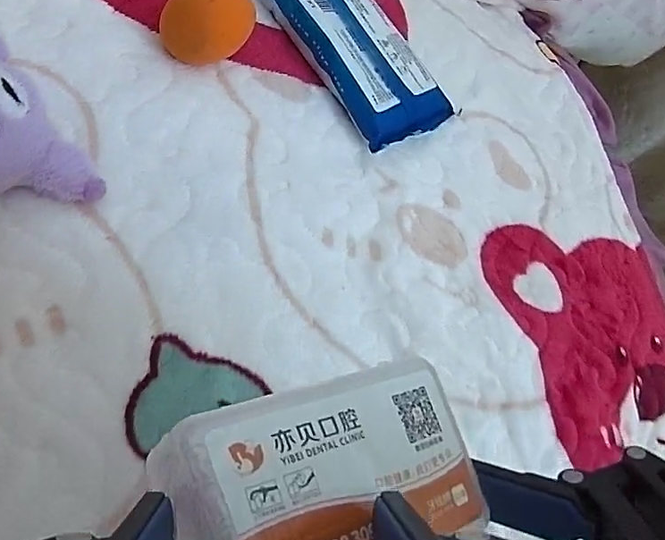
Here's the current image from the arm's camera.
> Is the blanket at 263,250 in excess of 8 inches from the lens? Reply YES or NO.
YES
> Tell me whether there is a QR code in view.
Yes, there is a QR code in view.
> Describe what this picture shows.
A gripper is at a clear plastic box labelled Yibei Dental Clinic, above a white blanket with cartoon designs on which an orange ball, a blue packet and a purple plush toy also lie.
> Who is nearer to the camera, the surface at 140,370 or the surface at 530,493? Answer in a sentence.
For the surface at 140,370 versus the surface at 530,493, closer to the camera is the surface at 530,493.
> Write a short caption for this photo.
A gripper reaches a dental clinic box over a cartoon-patterned blanket.
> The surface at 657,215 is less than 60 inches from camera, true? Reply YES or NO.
YES
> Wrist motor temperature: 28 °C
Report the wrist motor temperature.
The wrist motor temperature is 28 °C.
